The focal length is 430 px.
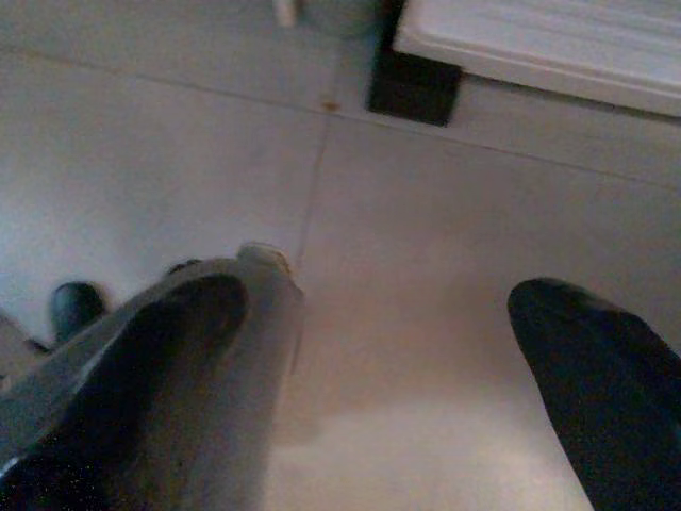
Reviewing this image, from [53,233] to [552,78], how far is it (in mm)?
656

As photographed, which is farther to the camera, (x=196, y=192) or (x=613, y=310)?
(x=196, y=192)

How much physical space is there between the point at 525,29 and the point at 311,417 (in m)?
0.53

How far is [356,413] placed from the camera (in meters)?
0.57

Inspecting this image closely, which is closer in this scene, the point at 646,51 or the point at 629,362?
the point at 629,362

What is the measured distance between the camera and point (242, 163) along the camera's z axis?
0.56 m

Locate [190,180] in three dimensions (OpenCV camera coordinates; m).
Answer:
(-0.195, -0.091, 0.560)

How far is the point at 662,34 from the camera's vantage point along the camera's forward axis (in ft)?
1.53

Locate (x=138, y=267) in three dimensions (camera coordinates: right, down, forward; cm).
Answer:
(-26.1, 2.2, 55.5)

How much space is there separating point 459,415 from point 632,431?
0.55 metres

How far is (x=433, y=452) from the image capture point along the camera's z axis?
0.56 m

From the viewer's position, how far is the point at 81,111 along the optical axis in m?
0.55

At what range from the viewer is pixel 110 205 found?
0.56m

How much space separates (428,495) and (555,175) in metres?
0.46

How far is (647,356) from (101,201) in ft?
2.01

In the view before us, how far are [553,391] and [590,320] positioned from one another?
0.062 ft

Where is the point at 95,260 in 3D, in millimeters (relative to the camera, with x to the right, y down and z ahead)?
(-317, 13, 554)

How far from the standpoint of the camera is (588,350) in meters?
0.07

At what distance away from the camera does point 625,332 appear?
68 mm

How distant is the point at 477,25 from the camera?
0.48 meters
